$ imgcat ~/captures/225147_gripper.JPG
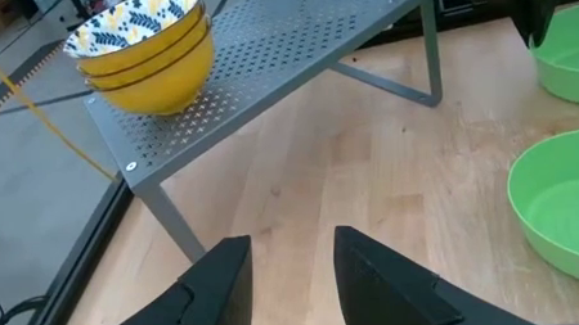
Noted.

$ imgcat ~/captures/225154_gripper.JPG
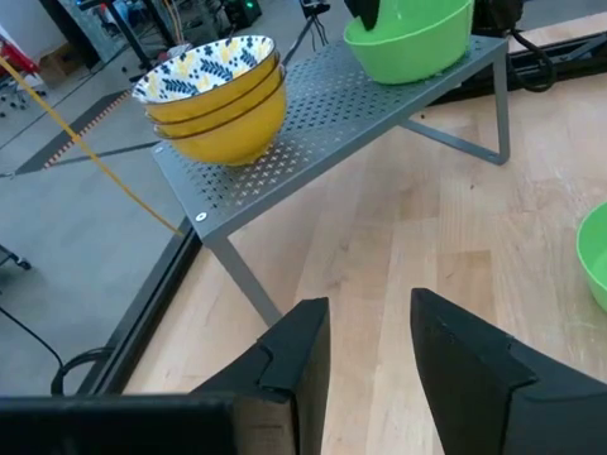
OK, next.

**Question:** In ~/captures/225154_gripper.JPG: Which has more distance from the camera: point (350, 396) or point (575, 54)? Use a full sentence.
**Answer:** Between point (350, 396) and point (575, 54), the one that lies farther from the camera is point (575, 54).

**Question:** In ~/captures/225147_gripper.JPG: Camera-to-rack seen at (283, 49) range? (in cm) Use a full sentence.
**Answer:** The distance from the camera to the rack seen at (283, 49) is 37.7cm.

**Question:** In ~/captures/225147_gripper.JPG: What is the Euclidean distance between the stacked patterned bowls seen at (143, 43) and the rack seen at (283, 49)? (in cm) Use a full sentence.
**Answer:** Measured point to point, the stacked patterned bowls seen at (143, 43) and the rack seen at (283, 49) are 13.4cm apart.

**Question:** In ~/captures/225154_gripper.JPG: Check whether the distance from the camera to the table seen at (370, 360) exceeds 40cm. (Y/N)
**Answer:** N.

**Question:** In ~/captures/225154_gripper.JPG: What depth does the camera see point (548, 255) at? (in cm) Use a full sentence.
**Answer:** The distance between the camera and point (548, 255) comes out to 33.4cm.

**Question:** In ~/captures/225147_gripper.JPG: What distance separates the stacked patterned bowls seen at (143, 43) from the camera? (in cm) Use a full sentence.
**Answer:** Along the camera's viewing axis, the stacked patterned bowls seen at (143, 43) are 28.6cm out.

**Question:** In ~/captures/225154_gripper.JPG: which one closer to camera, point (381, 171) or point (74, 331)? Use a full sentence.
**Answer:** Looking at point (381, 171) and point (74, 331), what sits nearer the lens is point (381, 171).

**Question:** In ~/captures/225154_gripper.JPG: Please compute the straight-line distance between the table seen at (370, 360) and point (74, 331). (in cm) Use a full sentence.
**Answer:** A string stretched from the table seen at (370, 360) to point (74, 331) would measure 181.8cm.

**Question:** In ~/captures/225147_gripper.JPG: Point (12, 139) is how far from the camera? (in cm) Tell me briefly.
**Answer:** From the lens, point (12, 139) is about 274.7cm away.

